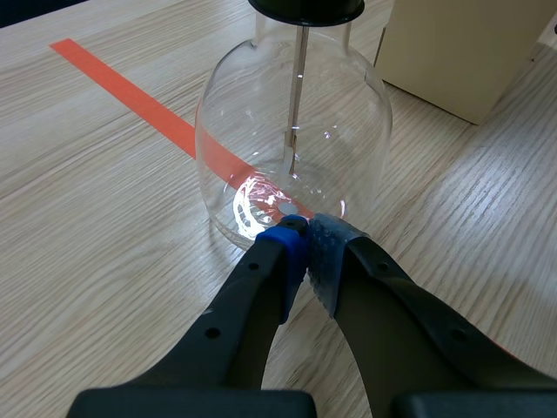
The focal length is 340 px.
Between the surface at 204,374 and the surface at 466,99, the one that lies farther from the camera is the surface at 466,99.
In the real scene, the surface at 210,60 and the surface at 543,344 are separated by 305 millimeters, point to point.
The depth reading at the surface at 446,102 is 265 millimeters.
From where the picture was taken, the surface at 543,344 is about 170 millimeters away.
